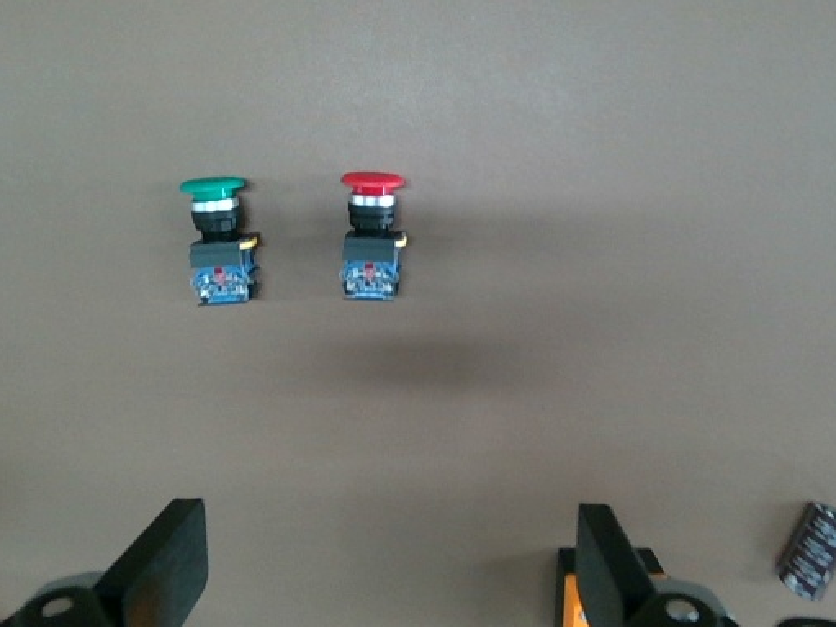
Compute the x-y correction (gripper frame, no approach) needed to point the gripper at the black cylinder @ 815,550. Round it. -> You'd move 28 cm to the right and 16 cm down.
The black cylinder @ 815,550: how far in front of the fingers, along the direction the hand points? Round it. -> Roughly 26 cm.
